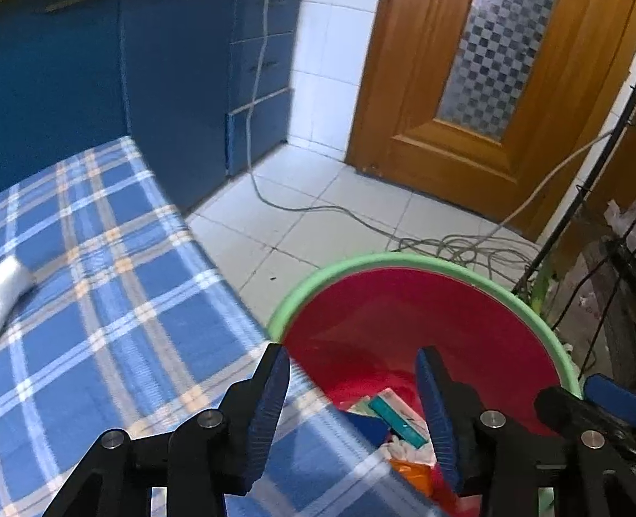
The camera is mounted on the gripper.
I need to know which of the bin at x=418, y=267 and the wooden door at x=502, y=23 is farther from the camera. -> It's the wooden door.
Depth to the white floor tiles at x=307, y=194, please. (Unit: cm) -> The camera is 123.1 centimetres from the white floor tiles at x=307, y=194.
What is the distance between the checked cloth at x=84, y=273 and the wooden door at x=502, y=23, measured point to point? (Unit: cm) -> 118.9 centimetres
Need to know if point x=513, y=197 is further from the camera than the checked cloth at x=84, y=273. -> Yes.
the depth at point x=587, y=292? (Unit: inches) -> Looks like 16.9 inches.
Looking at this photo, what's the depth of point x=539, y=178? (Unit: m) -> 1.045 metres or so.
